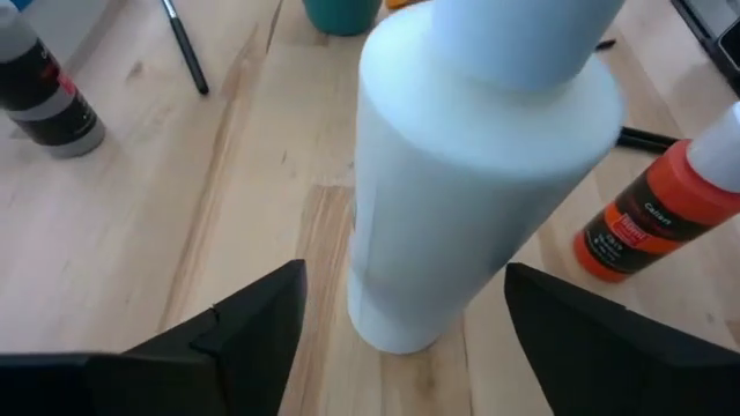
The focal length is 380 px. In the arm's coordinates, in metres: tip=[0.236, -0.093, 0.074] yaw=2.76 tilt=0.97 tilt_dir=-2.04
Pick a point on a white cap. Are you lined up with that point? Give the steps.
White cap: at (517, 42)
Where the gripper would land if lowered straight down: (407, 276)
Gap right in the picture ≈ 0.000 m
Gap up in the picture ≈ 0.002 m
Picture right, in the arm's axes = (cos(yaw), sin(yaw)) = (cos(2.76), sin(2.76)) = (-0.928, 0.372)
Picture up, in the arm's axes = (-sin(yaw), cos(yaw)) = (-0.372, -0.928)
Move = gap right * picture right + gap up * picture up = 0.000 * (-0.928, 0.372) + 0.002 * (-0.372, -0.928) = (-0.001, -0.002) m
Goal = tip + move = (0.236, -0.093) + (-0.001, -0.002) = (0.235, -0.095) m
Distance to move = sqrt((-0.001)^2 + (-0.002)^2) = 0.002 m
Lined up (within 0.02 m)? 0.002 < 0.02, so yes
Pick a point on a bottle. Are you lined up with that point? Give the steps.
Bottle: at (682, 198)
Where the gripper would land if lowered straight down: (407, 276)
Gap right in the picture ≈ 0.108 m
Gap up in the picture ≈ 0.039 m
Picture right, in the arm's axes = (cos(yaw), sin(yaw)) = (cos(2.76), sin(2.76)) = (-0.928, 0.372)
Picture up, in the arm's axes = (-sin(yaw), cos(yaw)) = (-0.372, -0.928)
Move = gap right * picture right + gap up * picture up = 0.108 * (-0.928, 0.372) + 0.039 * (-0.372, -0.928) = (-0.115, 0.004) m
Goal = tip + move = (0.236, -0.093) + (-0.115, 0.004) = (0.121, -0.089) m
Distance to move = sqrt((-0.115)^2 + 0.004^2) = 0.115 m
Lined up (within 0.02 m)? 0.115 >= 0.02, so no
